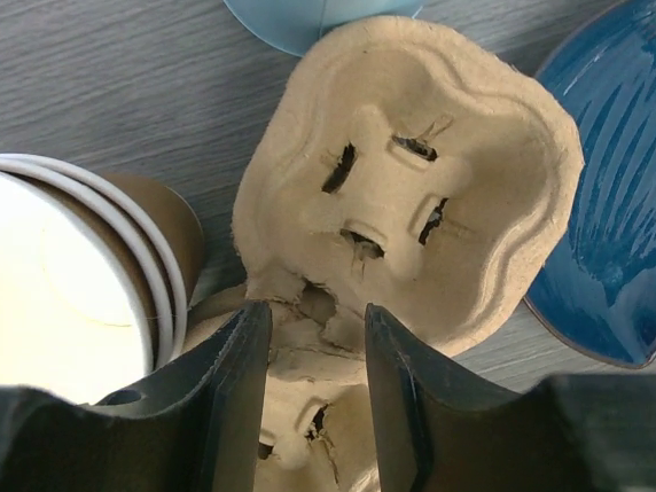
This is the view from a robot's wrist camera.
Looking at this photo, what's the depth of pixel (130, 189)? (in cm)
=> Around 15.2 cm
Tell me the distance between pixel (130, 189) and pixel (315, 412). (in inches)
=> Around 5.0 in
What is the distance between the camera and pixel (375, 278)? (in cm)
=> Around 18.6 cm
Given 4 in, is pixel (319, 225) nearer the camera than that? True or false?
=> False
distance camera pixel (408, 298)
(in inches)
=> Around 7.3 in
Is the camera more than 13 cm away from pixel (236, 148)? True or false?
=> True
